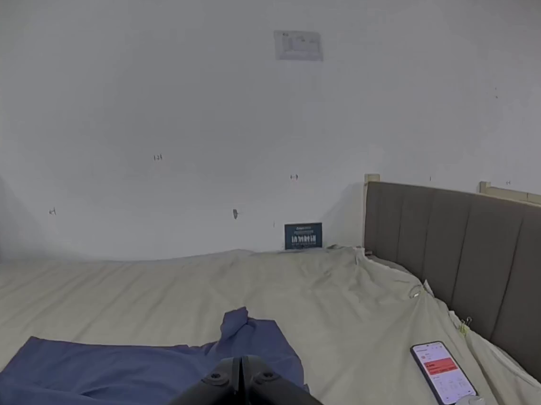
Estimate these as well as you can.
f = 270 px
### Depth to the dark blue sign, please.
Estimated at 1.244 m.

